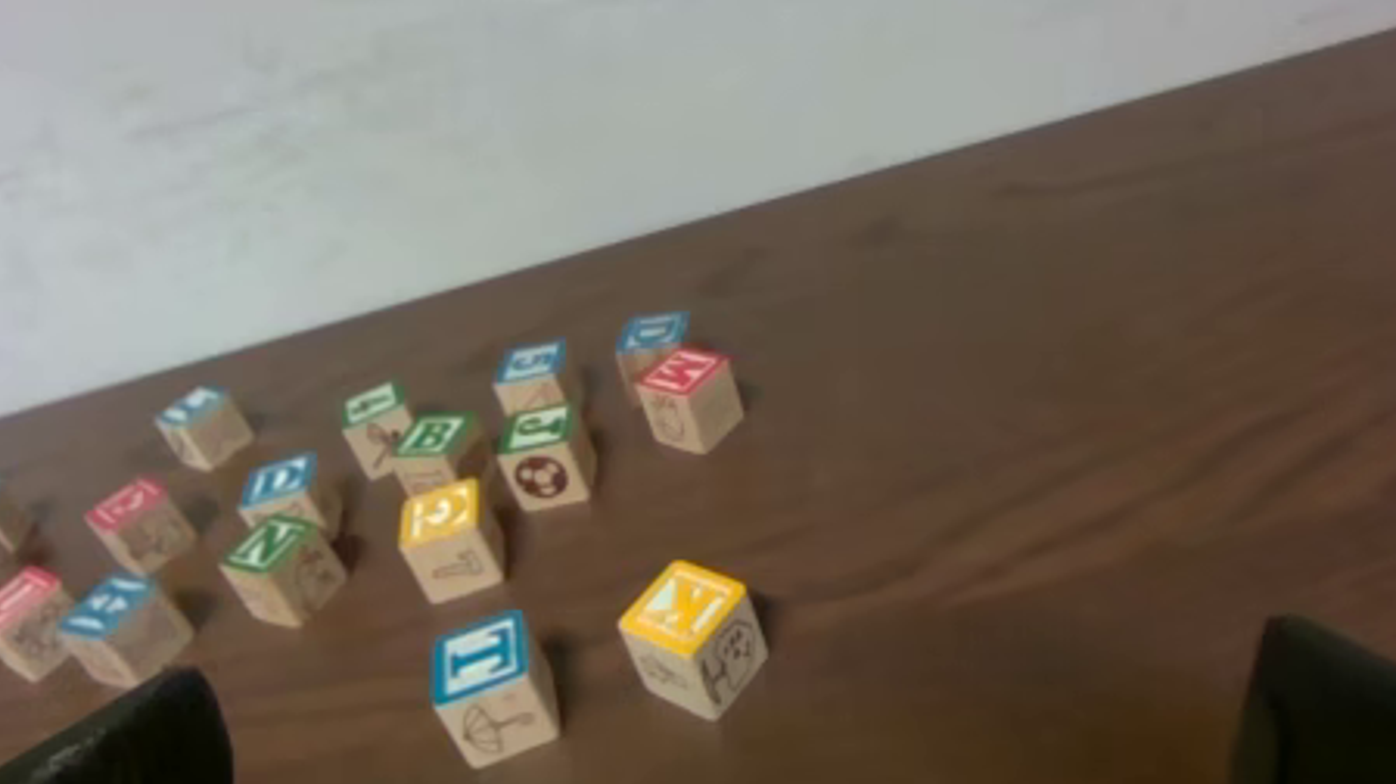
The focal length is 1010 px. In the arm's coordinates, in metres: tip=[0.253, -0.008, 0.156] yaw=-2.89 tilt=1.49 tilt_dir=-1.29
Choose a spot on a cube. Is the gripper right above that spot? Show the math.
Cube: at (691, 633)
Spot straight below the gripper: below the picture
Gap right in the picture ≈ -0.039 m
Gap up in the picture ≈ 0.151 m
Picture right, in the arm's axes = (cos(yaw), sin(yaw)) = (cos(-2.89), sin(-2.89)) = (-0.969, -0.249)
Picture up, in the arm's axes = (-sin(yaw), cos(yaw)) = (0.249, -0.969)
Move = gap right · picture right + gap up · picture up = -0.039 · (-0.969, -0.249) + 0.151 · (0.249, -0.969) = (0.075, -0.137) m
Target = tip + move = (0.253, -0.008) + (0.075, -0.137) = (0.328, -0.145) m
Distance to move = √(0.075² + (-0.137)²) = 0.156 m
Lined up (within 0.02 m)? 0.156 ≥ 0.02, so no
